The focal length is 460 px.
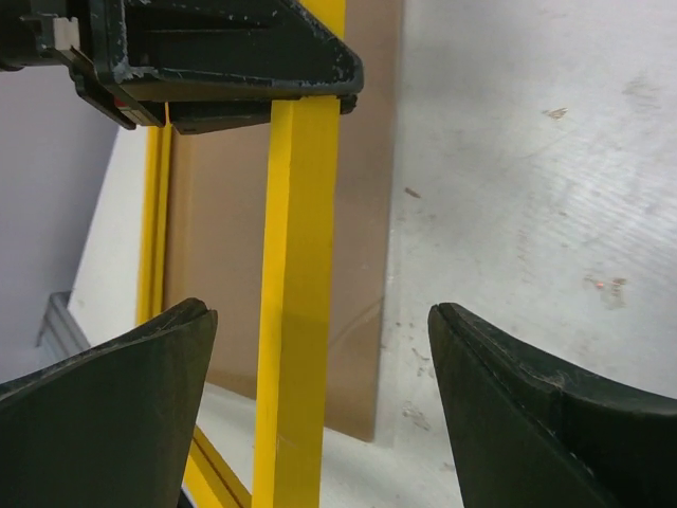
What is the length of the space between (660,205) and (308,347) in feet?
0.584

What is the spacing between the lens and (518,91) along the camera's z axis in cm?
25.8

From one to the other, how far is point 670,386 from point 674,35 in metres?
0.163

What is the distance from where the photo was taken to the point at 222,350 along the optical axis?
1.302ft

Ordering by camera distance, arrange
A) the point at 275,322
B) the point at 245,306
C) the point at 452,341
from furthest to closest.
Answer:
the point at 245,306 > the point at 275,322 > the point at 452,341

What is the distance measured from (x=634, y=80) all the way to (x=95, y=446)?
264 millimetres

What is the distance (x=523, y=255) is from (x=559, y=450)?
199mm

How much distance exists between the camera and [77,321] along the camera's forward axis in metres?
0.582

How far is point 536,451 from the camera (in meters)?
0.075

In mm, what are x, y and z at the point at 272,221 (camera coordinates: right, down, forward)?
(-25, -12, 171)

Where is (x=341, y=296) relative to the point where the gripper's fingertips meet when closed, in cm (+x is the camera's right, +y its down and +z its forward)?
(0.8, 1.2, 17.5)

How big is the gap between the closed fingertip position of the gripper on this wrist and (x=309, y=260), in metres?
0.025

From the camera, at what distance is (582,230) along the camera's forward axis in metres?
0.236

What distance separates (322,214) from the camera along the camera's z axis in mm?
171

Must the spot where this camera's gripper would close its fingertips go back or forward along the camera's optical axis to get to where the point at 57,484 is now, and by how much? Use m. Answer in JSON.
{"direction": "back", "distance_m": 0.084}

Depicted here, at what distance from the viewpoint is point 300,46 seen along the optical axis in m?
0.159

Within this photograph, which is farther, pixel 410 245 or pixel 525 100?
pixel 410 245

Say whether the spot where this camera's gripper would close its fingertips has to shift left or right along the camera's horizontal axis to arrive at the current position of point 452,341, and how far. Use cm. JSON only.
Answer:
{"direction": "right", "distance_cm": 3.7}

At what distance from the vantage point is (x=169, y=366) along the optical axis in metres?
0.110

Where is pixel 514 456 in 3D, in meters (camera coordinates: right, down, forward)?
(0.032, 0.037, 0.084)

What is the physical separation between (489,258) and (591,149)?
7.6cm

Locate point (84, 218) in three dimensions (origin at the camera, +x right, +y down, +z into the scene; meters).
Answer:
(-0.341, -0.047, 0.604)

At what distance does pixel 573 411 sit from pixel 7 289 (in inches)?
27.25

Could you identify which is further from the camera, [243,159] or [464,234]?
[243,159]

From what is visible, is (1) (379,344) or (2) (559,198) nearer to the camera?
(2) (559,198)

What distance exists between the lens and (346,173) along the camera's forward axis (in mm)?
327

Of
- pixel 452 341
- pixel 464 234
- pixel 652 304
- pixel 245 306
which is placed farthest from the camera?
pixel 245 306
